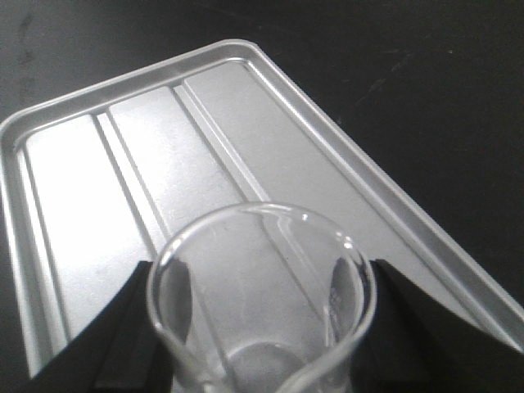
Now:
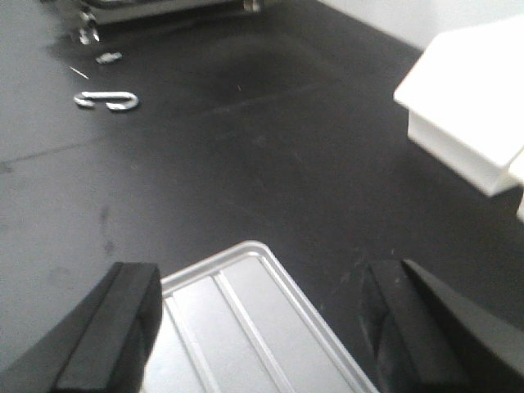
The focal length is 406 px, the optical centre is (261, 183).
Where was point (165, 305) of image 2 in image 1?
[96, 122]
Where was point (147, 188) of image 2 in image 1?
out of view
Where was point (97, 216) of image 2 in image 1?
[14, 24]
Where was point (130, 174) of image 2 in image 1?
out of view
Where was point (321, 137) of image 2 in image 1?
out of view
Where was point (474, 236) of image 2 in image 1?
out of view
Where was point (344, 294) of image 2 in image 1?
[374, 103]
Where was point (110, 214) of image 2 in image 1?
[34, 20]
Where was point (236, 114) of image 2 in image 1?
out of view
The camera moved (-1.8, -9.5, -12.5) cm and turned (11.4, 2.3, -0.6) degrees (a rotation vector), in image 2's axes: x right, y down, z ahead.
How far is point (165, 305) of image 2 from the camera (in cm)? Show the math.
In image 1: (96, 122)
Lens distortion: small
With the camera's turn undone = (96, 122) rotated by (-11.4, -2.3, 0.6) degrees = (79, 201)
Parallax in y = 201 - 305 = -104 px
Pixels from centre = 201 - 183 = 18 px
Depth = (focal length × move down - pixels from centre × move ahead) / parallax = (406 × (-9.5) - 18 × (-12.5)) / (-104) = (-3857 - (-225)) / (-104) = -3632 / (-104) = 34.9 cm
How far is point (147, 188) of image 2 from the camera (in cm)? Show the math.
In image 1: out of view, so can't triangulate
Depth ≈ 47.6 cm
